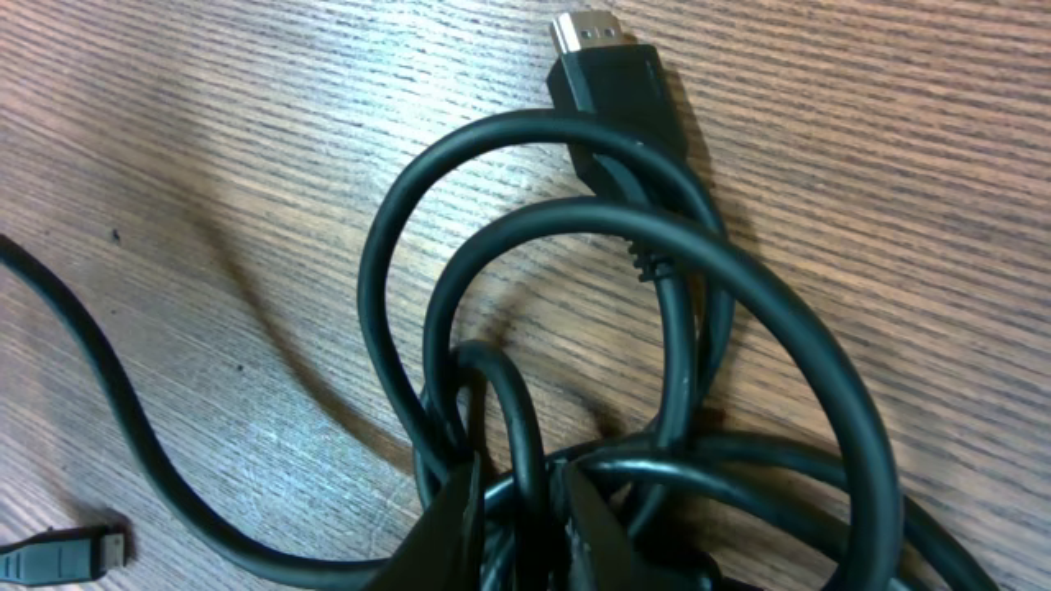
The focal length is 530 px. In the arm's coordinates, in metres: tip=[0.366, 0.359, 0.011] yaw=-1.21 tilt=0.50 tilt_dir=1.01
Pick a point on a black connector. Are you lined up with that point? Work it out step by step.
Black connector: at (63, 557)
Going straight down, the gripper lands at: (526, 480)
Offset right in the picture: about -0.146 m
Offset up in the picture: about -0.047 m
Picture right, in the arm's axes = (cos(yaw), sin(yaw)) = (cos(-1.21), sin(-1.21)) = (0.353, -0.936)
Picture up, in the arm's axes = (-sin(yaw), cos(yaw)) = (0.936, 0.353)
Move = offset right * picture right + offset up * picture up = -0.146 * (0.353, -0.936) + (-0.047) * (0.936, 0.353) = (-0.096, 0.120) m
Target = tip + move = (0.366, 0.359) + (-0.096, 0.120) = (0.270, 0.479) m
Distance to move = sqrt((-0.096)^2 + 0.120^2) = 0.154 m
Lined up (within 0.02 m)? 0.154 >= 0.02, so no
